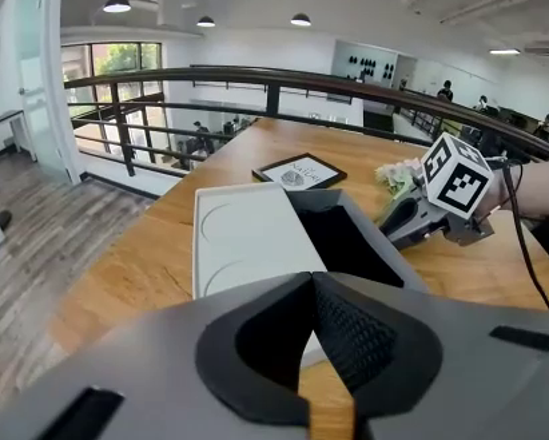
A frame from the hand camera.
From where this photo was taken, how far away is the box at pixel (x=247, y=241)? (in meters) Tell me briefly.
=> It's 0.26 m away.
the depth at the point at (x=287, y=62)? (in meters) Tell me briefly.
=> Its depth is about 4.89 m.
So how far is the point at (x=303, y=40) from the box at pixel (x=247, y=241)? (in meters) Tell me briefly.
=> ~6.52 m
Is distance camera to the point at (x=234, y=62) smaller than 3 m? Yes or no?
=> No
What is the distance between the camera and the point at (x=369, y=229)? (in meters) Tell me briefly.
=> I'd say 0.31 m.
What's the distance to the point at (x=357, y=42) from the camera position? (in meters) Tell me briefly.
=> 3.88 m.
